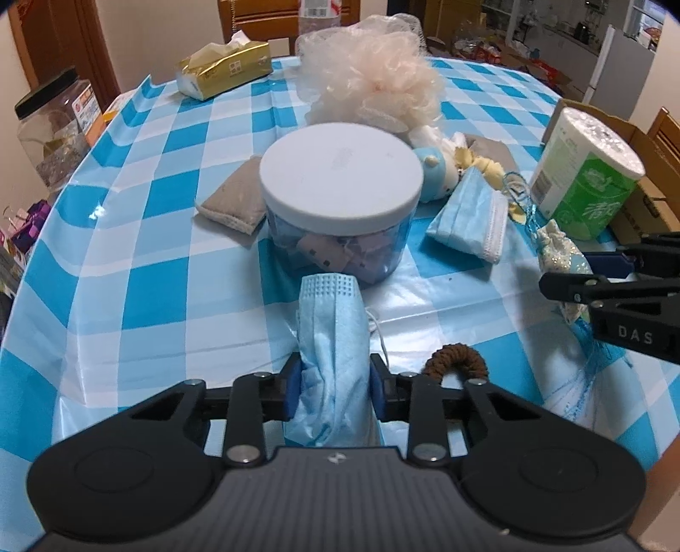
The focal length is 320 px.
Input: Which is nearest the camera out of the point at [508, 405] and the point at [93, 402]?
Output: The point at [508, 405] is closer to the camera.
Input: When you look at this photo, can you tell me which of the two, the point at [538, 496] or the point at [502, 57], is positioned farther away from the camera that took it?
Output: The point at [502, 57] is the farther one.
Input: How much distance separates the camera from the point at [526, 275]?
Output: About 22.2 cm.
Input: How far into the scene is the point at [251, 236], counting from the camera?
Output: Roughly 23.5 cm.
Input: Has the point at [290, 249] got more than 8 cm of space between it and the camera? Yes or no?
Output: yes
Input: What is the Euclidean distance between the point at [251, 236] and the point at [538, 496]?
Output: Roughly 23.3 cm.
